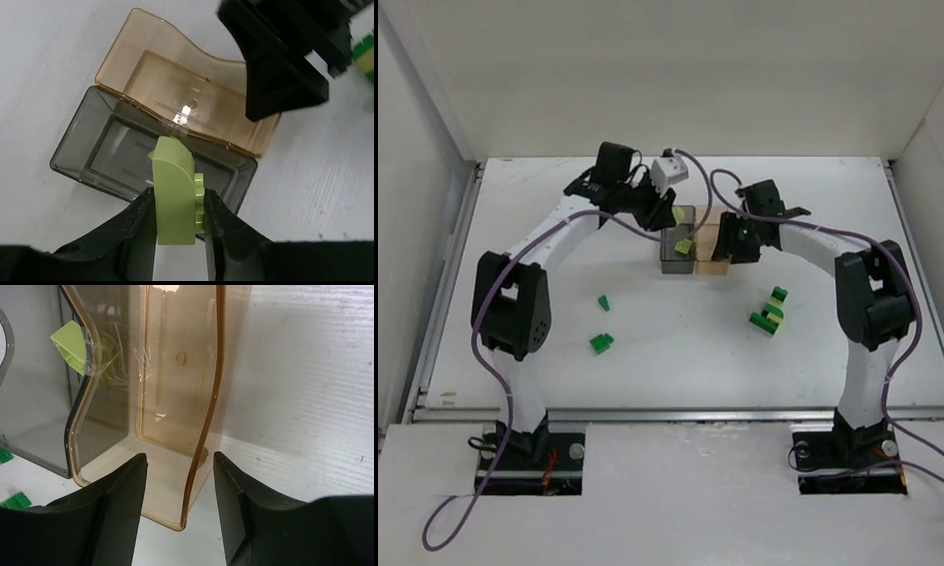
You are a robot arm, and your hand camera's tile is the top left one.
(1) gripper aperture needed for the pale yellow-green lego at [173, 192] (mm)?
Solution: Close to 24 mm.
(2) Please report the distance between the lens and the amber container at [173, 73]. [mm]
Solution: 311 mm or so.
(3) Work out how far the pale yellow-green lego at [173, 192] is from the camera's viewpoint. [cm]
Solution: Approximately 13.4 cm.
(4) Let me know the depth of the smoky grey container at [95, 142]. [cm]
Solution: I'd estimate 29.7 cm.
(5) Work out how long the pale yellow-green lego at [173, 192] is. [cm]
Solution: 5.5 cm end to end.
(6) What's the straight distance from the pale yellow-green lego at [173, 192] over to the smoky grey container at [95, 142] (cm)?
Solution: Looks like 19.0 cm.
